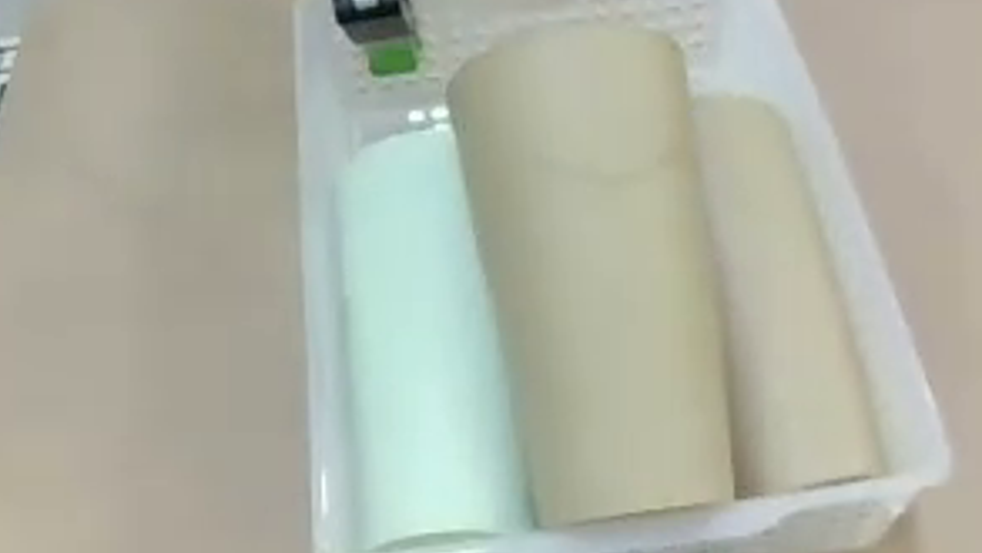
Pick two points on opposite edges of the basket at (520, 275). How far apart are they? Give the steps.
Physical span ≈ 21.1 cm
Opposite edges: (308, 304), (869, 228)
Span in pixels = sqrt((869 - 308)^2 + (304 - 228)^2) = 566 px
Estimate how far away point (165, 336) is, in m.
0.552
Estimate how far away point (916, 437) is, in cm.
37.2
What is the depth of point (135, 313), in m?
0.563
